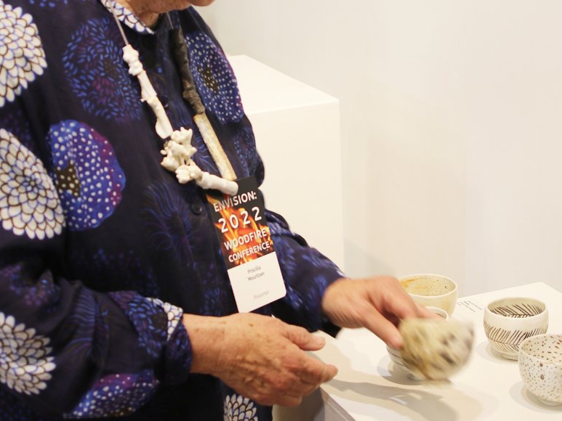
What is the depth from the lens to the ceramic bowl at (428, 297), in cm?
155.6
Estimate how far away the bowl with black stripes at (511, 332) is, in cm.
142.7
